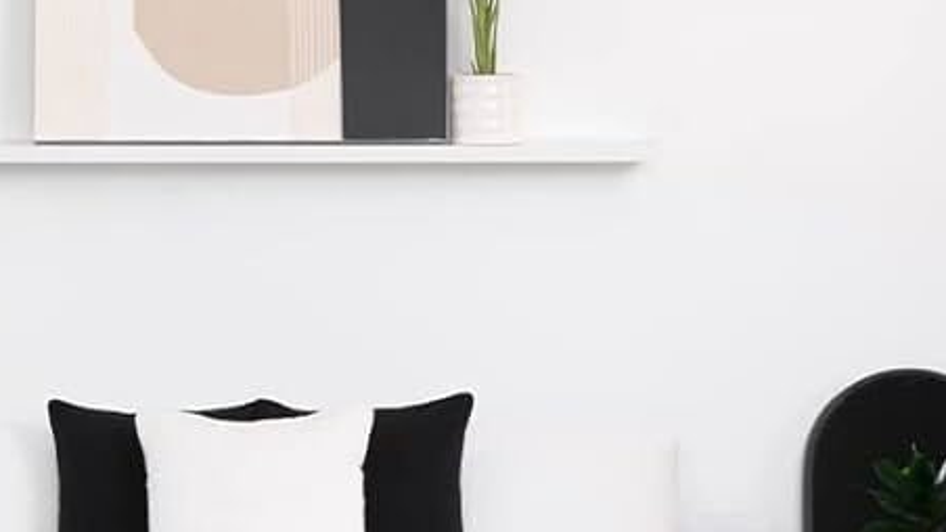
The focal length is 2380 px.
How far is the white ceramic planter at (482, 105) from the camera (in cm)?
456.2
